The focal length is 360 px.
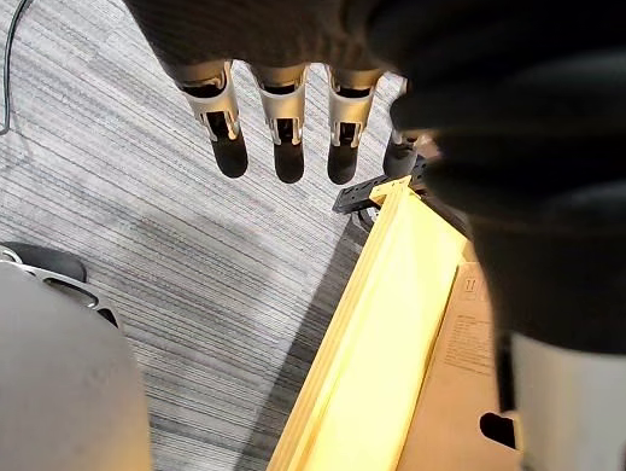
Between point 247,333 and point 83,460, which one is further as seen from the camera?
point 247,333

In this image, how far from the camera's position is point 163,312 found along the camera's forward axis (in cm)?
55.0

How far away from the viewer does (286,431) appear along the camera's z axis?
46.0 centimetres

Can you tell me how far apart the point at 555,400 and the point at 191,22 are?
0.095m

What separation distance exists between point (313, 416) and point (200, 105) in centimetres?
41.1

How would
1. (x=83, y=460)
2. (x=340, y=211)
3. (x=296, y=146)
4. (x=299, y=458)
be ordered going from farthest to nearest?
(x=340, y=211), (x=299, y=458), (x=296, y=146), (x=83, y=460)

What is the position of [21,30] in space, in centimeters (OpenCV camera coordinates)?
(-39.3, -27.5, 48.9)

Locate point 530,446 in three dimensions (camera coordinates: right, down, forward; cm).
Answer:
(3.8, 3.7, 6.4)

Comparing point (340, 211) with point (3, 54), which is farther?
point (340, 211)

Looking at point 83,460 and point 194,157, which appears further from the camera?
point 194,157

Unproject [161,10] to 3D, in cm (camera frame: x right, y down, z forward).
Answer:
(-3.0, -4.4, 7.2)

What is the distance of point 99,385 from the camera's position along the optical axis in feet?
0.559

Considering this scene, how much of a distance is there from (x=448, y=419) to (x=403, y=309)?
141mm

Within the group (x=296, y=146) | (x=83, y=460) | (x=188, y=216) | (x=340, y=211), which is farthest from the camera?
(x=340, y=211)

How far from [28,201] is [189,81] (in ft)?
1.694

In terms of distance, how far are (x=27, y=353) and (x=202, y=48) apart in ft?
0.452

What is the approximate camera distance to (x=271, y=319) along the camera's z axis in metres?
0.629

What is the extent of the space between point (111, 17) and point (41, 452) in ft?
2.022

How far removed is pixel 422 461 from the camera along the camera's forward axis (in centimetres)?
45.3

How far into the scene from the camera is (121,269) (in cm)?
52.8

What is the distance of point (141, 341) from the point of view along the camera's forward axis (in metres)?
0.533

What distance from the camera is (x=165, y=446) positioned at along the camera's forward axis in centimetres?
53.8

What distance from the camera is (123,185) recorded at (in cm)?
53.5
